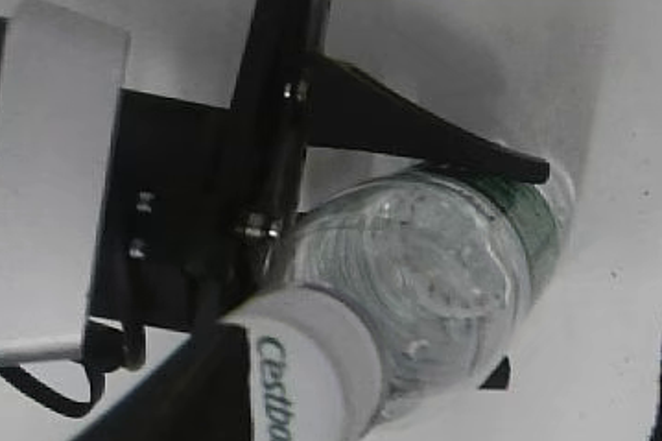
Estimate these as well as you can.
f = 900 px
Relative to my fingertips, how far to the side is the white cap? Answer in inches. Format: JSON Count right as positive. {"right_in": -0.9}
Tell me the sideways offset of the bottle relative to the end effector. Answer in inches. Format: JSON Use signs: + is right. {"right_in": -0.4}
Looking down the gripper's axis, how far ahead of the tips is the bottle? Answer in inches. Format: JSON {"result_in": 3.0}
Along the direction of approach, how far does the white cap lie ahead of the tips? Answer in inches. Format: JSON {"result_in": 0.8}
